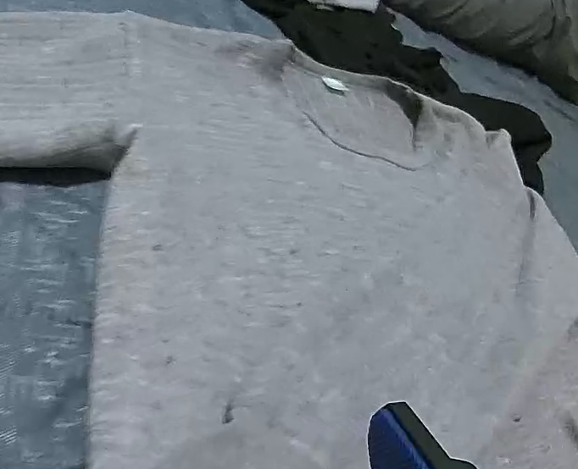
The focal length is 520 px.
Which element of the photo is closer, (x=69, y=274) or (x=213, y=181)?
(x=69, y=274)

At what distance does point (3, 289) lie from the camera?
0.203 meters

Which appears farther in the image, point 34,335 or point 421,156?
point 421,156

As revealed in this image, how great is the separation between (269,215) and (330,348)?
9.1cm

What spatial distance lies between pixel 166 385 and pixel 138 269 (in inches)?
2.17

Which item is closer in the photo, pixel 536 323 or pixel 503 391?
pixel 503 391

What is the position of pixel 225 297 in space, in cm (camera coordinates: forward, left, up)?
(24.8, 3.0, -3.0)

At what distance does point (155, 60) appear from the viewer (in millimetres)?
363

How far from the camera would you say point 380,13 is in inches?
25.74

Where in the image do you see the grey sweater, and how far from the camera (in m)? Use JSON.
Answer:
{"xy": [297, 268], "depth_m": 0.291}

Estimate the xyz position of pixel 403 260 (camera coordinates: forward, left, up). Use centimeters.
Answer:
(34.8, -7.8, -1.7)

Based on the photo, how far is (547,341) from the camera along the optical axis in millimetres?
369

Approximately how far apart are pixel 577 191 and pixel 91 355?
2.446 feet

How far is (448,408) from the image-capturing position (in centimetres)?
27.3

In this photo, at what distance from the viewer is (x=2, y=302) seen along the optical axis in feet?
0.652

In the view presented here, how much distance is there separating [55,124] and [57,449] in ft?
0.560

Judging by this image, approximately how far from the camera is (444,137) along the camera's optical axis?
1.711ft

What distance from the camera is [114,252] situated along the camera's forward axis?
0.224m
